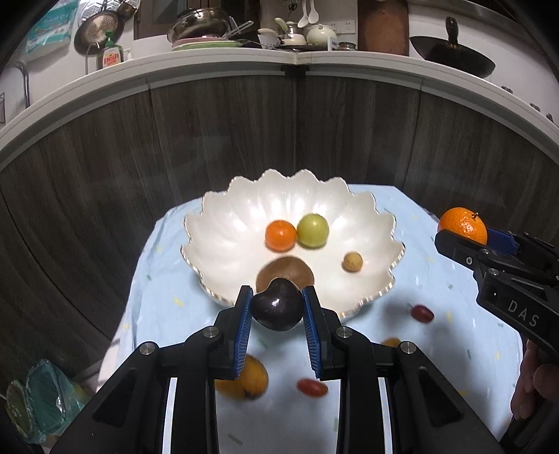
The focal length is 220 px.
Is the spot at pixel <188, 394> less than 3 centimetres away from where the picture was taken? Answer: No.
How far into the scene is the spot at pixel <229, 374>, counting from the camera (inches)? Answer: 2.4
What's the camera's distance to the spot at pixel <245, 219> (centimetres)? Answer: 34.7
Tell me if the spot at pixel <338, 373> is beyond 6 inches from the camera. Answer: No.
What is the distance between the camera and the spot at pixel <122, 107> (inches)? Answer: 11.1
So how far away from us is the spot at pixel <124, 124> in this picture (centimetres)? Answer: 30.6
